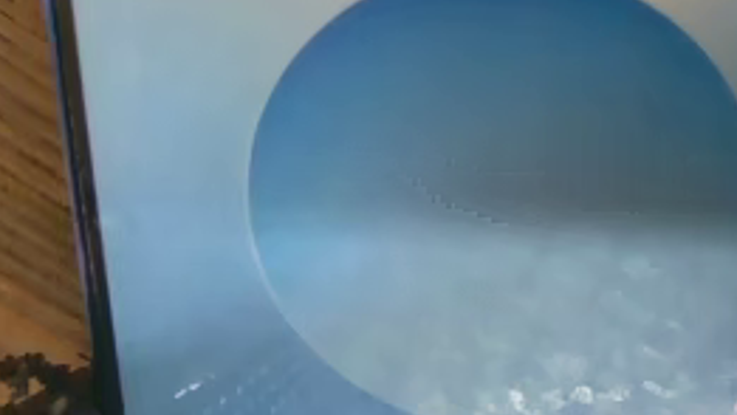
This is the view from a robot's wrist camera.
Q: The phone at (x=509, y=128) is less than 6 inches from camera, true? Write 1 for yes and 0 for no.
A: 1
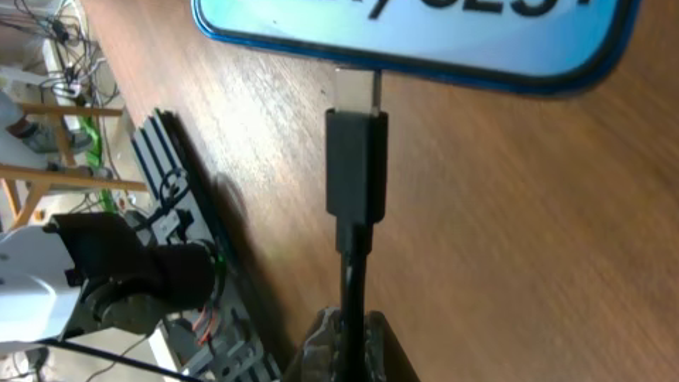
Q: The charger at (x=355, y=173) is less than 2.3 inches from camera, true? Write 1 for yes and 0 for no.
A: 0
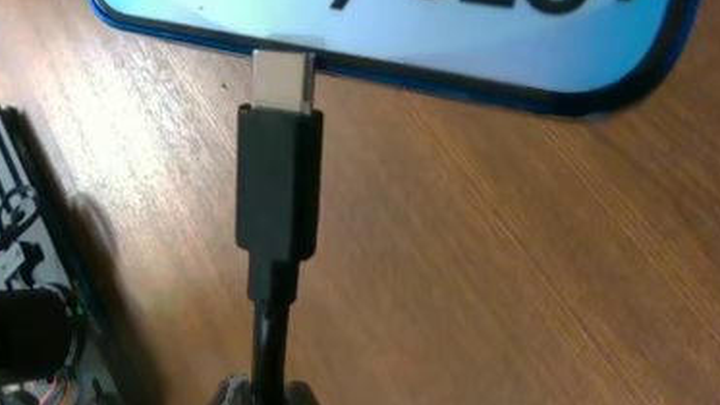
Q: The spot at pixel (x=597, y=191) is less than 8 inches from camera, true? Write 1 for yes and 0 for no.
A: 0
